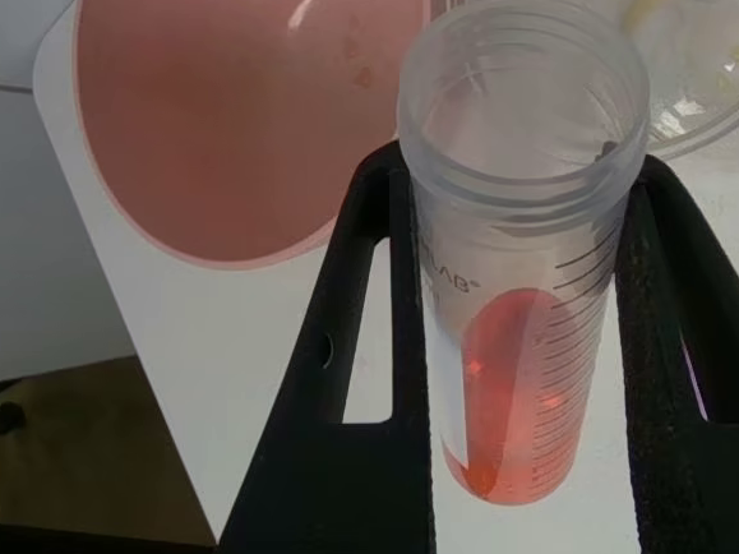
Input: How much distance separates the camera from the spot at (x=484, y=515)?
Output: Approx. 12 inches.
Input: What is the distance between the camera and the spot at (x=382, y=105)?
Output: Approx. 12 inches.
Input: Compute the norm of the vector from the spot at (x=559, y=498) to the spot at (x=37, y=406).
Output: Approx. 62 inches.
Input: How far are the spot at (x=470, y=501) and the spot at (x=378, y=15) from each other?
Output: Approx. 7 inches.
